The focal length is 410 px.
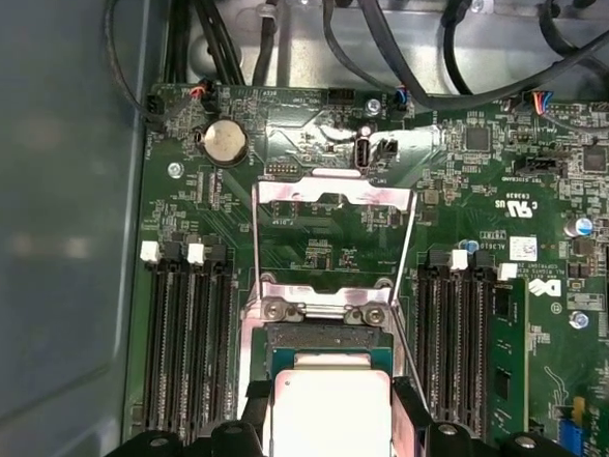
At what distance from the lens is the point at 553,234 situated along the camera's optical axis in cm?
19.5

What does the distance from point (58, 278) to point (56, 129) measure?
0.05 m

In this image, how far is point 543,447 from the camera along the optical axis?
3.94 inches

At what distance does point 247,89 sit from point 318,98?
36 millimetres

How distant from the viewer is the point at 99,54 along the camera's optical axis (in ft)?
0.53

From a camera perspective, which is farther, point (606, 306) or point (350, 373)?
point (606, 306)

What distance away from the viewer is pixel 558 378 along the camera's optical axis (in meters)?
0.19

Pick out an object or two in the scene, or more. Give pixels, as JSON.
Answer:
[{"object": "cpu cover", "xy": [330, 192]}]

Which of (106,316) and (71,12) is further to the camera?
(106,316)

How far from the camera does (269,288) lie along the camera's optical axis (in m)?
0.19

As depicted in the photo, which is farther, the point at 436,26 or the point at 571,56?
the point at 436,26

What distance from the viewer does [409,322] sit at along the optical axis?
190mm

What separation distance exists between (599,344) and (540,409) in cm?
4.2

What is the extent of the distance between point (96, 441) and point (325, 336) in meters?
0.11

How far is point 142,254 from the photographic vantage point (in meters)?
0.18

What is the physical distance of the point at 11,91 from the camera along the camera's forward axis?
0.11m

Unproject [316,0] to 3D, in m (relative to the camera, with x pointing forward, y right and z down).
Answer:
(0.220, 0.006, -0.123)

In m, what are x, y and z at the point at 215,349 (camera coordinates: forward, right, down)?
(0.189, -0.041, 0.056)
